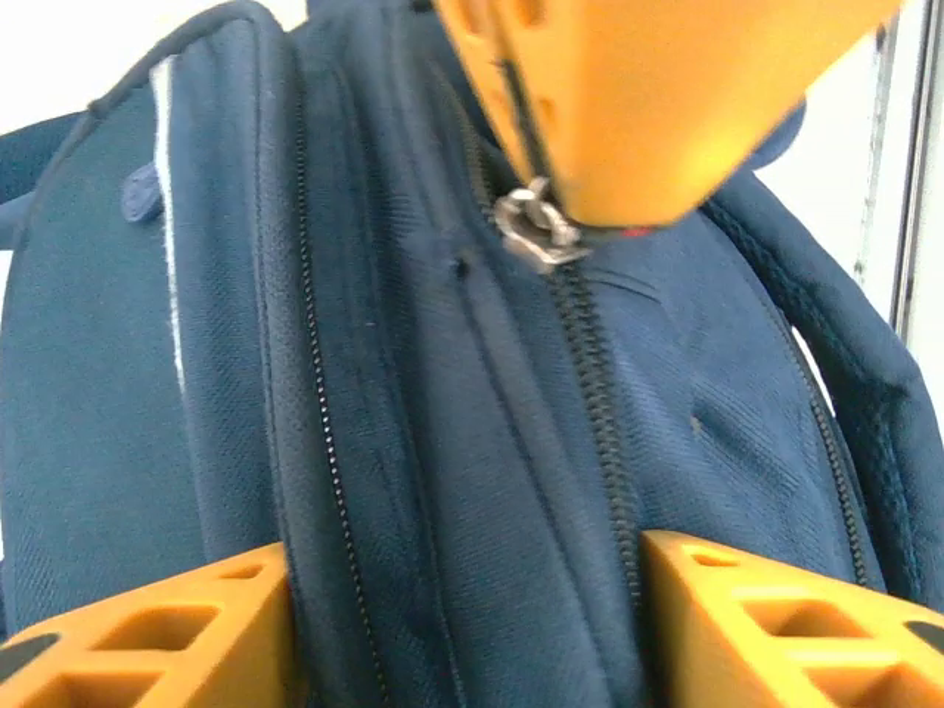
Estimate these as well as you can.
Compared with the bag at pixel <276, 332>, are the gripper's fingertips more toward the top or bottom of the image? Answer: The gripper's fingertips are closer to the bottom edge than the bag at pixel <276, 332>.
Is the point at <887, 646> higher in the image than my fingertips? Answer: No.
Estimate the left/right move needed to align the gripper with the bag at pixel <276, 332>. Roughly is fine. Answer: Probably 0.03 meters to the left.
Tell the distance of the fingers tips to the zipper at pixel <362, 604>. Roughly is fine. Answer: 0.02 meters.
